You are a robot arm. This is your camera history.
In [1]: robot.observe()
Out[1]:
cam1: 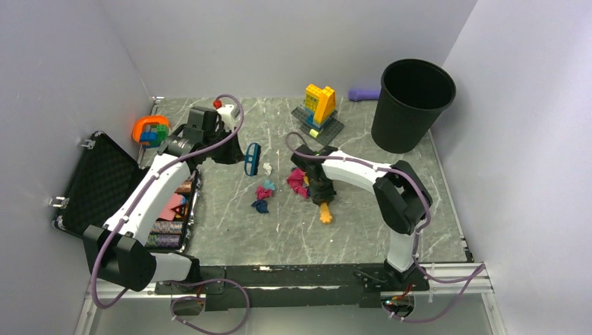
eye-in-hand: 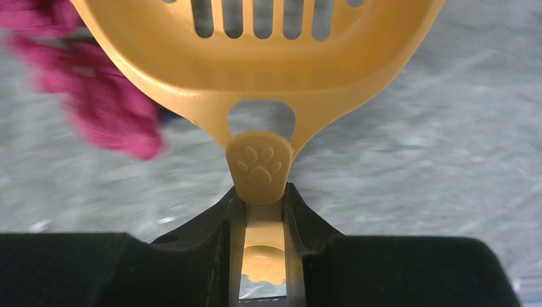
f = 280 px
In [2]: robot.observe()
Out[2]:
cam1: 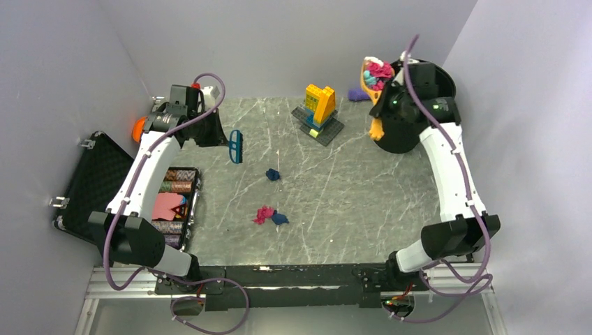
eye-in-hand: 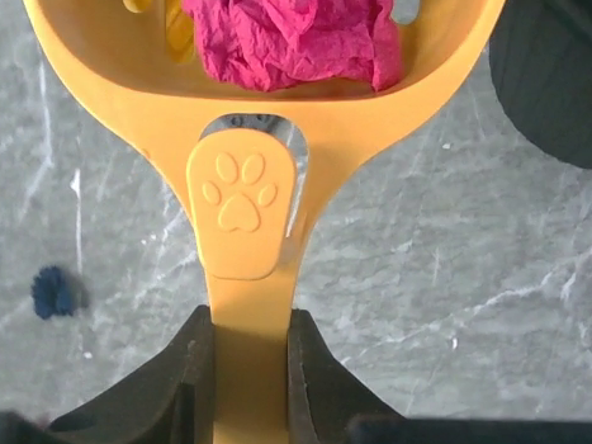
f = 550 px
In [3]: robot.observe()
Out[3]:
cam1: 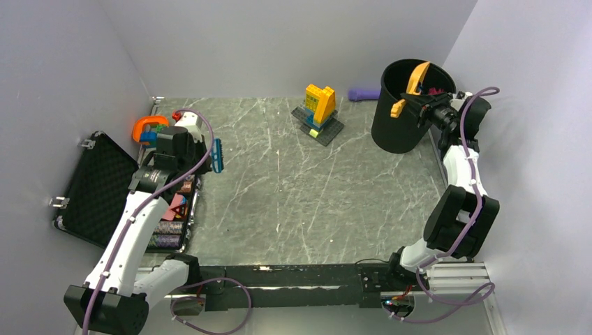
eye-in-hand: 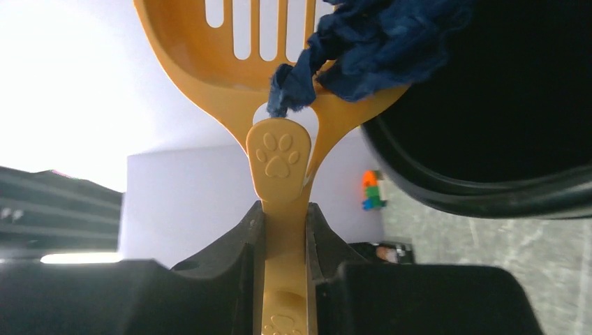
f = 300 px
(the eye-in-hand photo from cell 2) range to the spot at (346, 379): 92 mm
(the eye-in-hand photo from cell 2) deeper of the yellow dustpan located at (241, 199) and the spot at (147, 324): the spot at (147, 324)
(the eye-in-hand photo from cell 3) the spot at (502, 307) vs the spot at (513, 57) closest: the spot at (502, 307)
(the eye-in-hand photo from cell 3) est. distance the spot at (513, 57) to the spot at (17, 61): 898 mm
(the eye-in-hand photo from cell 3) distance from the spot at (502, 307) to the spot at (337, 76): 85 mm
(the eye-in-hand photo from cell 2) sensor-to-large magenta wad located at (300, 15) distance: 113 mm
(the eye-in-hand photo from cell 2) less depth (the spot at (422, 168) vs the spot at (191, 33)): the spot at (191, 33)
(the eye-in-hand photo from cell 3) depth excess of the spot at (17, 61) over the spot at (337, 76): 552 mm
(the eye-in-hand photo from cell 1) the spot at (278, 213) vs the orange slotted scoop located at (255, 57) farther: the spot at (278, 213)
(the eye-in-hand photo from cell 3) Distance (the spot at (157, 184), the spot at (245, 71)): 1061 mm
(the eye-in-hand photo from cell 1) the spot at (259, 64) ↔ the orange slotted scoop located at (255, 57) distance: 4 mm
